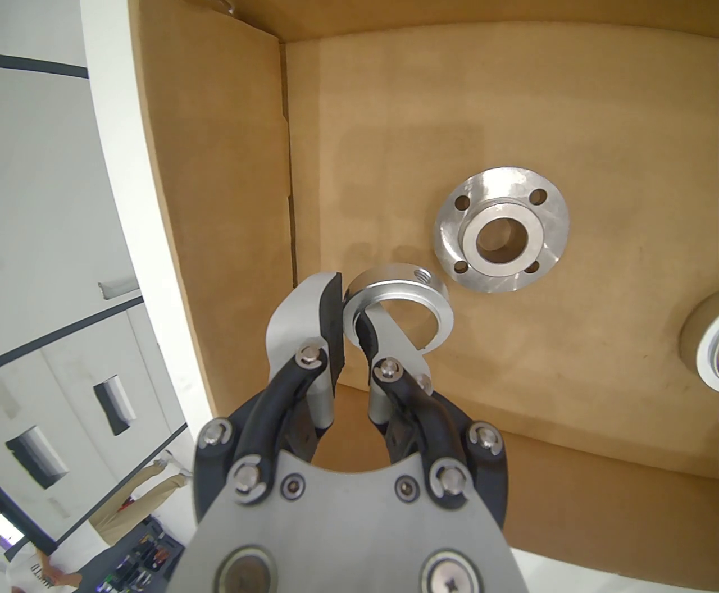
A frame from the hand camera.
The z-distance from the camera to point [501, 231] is 12.3 centimetres.
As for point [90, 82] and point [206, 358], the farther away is point [90, 82].
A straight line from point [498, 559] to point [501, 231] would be 12.0 centimetres long.
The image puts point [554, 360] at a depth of 13.5 centimetres.
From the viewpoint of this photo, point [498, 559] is 4.7 centimetres away.
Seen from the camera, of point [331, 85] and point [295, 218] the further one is point [295, 218].
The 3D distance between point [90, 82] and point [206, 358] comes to 22.8 centimetres.
